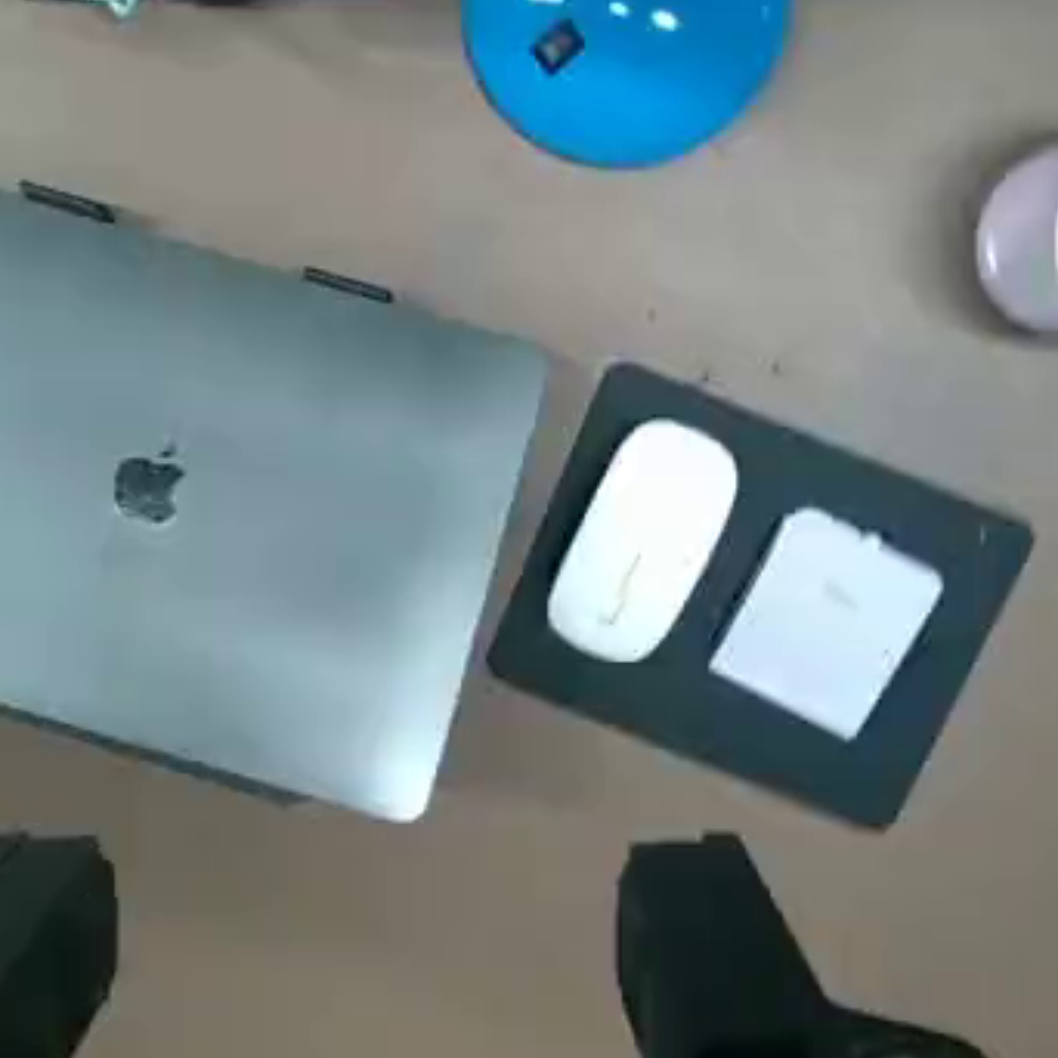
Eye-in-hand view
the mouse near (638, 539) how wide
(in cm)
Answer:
The mouse near (638, 539): about 5.8 centimeters.
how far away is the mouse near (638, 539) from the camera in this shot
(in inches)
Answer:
Roughly 20.9 inches from the viewpoint.
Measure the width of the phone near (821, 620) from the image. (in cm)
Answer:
Best guess: 7.5 centimeters.
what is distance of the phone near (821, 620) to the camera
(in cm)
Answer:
53.6 centimeters from the camera.
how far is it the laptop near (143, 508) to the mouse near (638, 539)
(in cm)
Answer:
Straight line: 21.5 centimeters.
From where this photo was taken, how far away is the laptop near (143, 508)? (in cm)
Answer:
It's roughly 51.1 centimeters from the lens.
